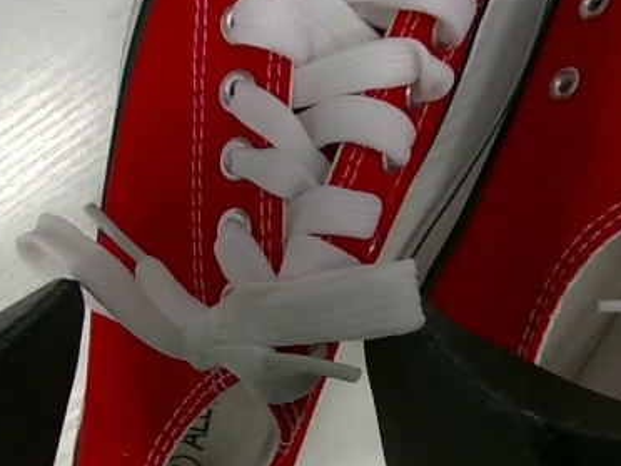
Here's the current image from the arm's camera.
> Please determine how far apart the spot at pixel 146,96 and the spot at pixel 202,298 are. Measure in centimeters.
5.4
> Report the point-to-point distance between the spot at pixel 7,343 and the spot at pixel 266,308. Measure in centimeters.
4.5
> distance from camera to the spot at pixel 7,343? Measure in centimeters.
9.9
